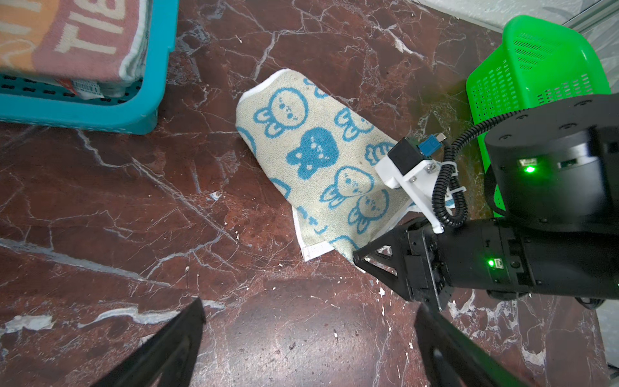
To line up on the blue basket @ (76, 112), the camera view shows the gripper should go up.
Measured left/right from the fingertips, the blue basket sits 14.6 cm to the left.
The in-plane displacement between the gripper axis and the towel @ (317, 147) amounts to 1.5 cm to the right and 1.0 cm up.
